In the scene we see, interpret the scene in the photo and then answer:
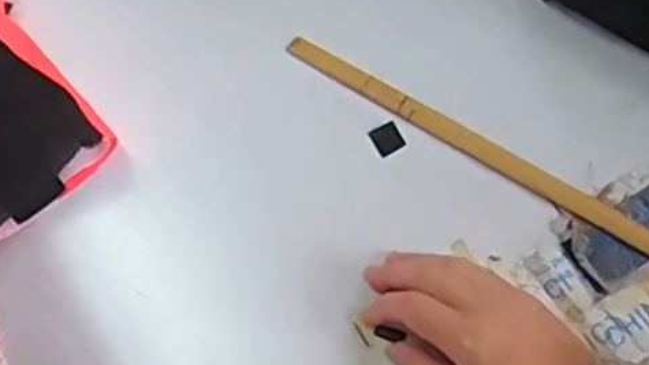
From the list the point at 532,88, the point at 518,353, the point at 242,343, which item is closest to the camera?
the point at 518,353

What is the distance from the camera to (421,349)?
1.540ft

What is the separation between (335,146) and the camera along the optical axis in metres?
0.55

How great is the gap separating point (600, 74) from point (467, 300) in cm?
21.9

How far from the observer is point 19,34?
21.86 inches

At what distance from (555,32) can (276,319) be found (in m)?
0.29

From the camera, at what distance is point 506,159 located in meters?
0.53

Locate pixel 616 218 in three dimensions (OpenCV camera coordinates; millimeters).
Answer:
(188, 23, 513)

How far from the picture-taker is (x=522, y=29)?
58.6 centimetres

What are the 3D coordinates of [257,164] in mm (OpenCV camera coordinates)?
(-46, -12, 552)

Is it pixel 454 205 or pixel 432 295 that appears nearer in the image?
pixel 432 295

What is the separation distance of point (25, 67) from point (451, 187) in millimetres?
298

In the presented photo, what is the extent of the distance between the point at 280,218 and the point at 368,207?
58mm

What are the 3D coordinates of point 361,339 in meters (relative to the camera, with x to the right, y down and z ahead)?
(0.023, 0.097, 0.495)

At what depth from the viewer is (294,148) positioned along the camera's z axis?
0.56m

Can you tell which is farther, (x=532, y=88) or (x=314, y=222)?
(x=532, y=88)

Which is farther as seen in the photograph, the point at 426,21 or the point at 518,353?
the point at 426,21

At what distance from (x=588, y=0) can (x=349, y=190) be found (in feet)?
0.71

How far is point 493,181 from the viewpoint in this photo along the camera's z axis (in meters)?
0.53

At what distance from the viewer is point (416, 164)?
0.54 metres

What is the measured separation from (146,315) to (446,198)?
207 millimetres

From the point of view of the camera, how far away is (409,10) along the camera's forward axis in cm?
61.1

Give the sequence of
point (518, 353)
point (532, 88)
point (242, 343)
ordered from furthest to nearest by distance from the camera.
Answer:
point (532, 88), point (242, 343), point (518, 353)
